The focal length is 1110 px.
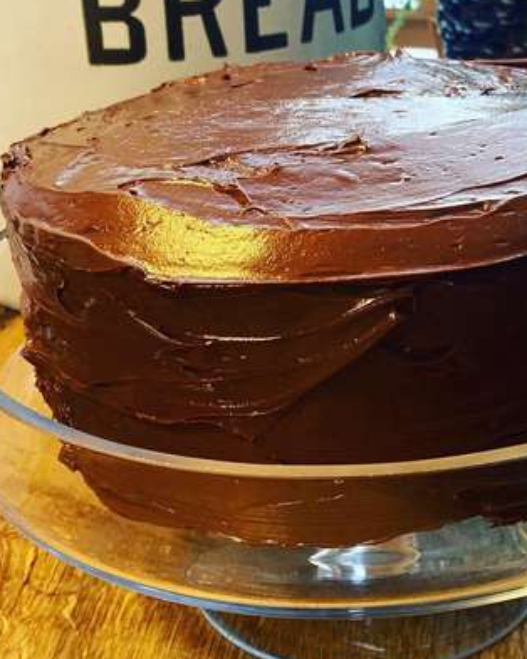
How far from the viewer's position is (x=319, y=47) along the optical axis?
681 millimetres

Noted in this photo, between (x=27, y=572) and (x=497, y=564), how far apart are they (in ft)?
0.78

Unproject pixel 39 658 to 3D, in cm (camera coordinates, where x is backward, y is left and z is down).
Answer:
(-48, 9, 13)

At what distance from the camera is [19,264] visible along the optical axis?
1.47 ft

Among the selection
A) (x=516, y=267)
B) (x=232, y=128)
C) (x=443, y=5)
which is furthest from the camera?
(x=443, y=5)

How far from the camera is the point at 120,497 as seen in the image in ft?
1.34

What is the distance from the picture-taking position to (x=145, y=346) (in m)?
0.39

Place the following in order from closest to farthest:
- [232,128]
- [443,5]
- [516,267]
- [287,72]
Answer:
1. [516,267]
2. [232,128]
3. [287,72]
4. [443,5]

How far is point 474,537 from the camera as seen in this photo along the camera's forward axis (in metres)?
0.40

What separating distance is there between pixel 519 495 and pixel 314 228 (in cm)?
11

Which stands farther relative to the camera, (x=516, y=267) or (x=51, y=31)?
(x=51, y=31)

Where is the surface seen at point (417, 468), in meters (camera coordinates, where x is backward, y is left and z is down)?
(-0.35, -0.05, 0.04)

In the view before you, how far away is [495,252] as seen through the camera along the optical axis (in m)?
0.35

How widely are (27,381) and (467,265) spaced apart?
29 cm

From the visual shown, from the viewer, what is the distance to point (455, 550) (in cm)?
40

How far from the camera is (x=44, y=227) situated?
1.33ft

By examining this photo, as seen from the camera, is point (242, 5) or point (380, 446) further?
point (242, 5)

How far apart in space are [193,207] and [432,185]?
0.08m

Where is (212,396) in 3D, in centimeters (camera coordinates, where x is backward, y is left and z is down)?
(-38, 2, 2)

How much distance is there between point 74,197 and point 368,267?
122mm

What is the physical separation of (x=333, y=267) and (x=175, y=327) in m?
0.06

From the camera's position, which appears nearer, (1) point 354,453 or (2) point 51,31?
(1) point 354,453

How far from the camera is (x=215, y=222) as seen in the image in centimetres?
37
